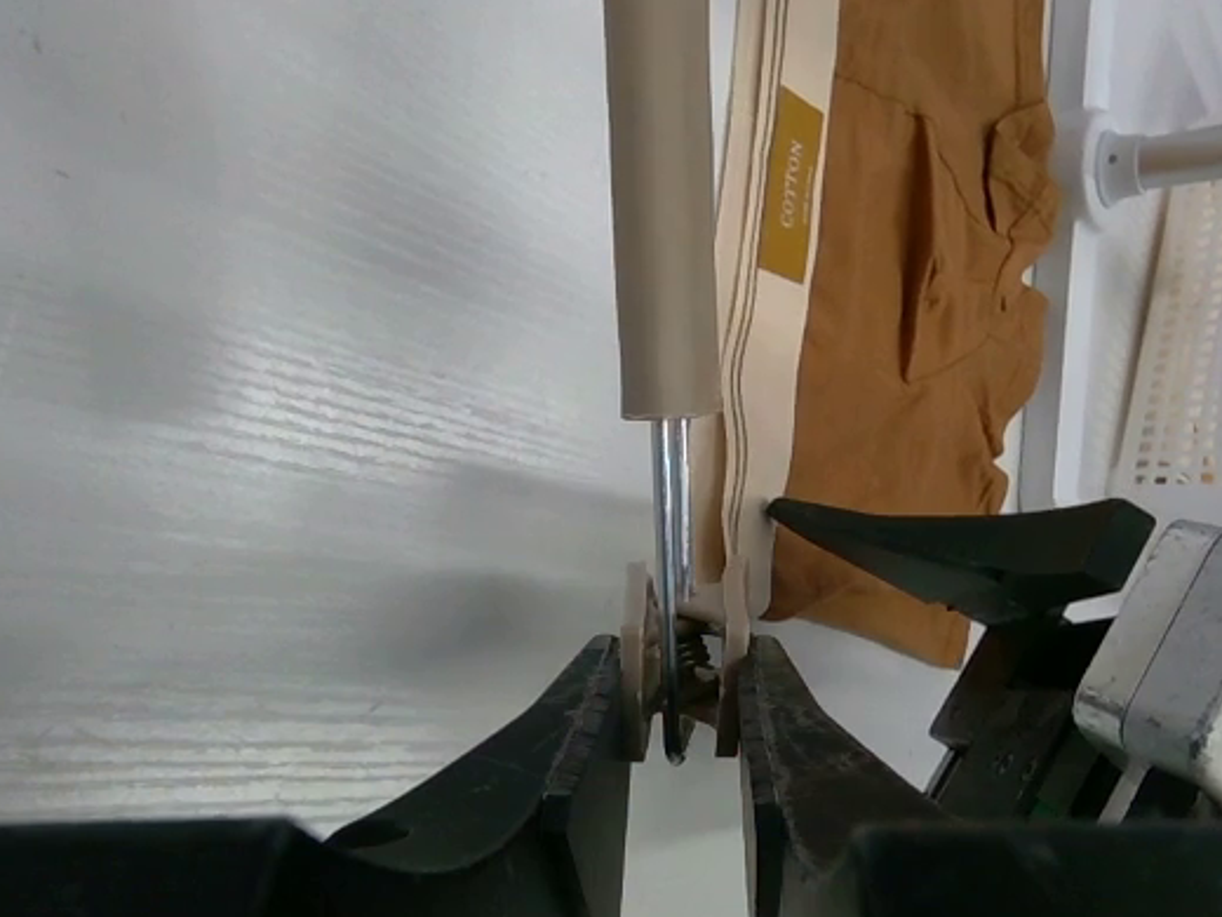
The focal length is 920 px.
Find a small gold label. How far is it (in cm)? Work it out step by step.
Pixel: (800, 123)
Edge pixels: (781, 276), (801, 99)
Size in pixels = sqrt((801 - 781)^2 + (276 - 99)^2) = 178 px
Real size: about 5.9 cm
Depth = focal length * real size / size in pixels = 920 * 5.9 / 178 = 30.5 cm
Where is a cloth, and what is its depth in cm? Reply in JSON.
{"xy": [941, 196], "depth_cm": 36.9}
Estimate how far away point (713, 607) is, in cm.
13.7
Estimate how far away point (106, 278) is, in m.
0.161
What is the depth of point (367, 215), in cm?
19.6
